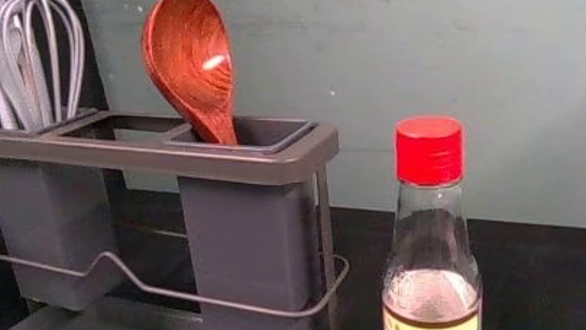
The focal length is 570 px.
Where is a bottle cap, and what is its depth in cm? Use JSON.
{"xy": [429, 142], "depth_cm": 23.2}
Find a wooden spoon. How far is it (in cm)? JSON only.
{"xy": [184, 41], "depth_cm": 29.7}
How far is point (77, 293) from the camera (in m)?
0.35
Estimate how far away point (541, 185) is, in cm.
80.0
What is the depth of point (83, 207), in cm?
35.3
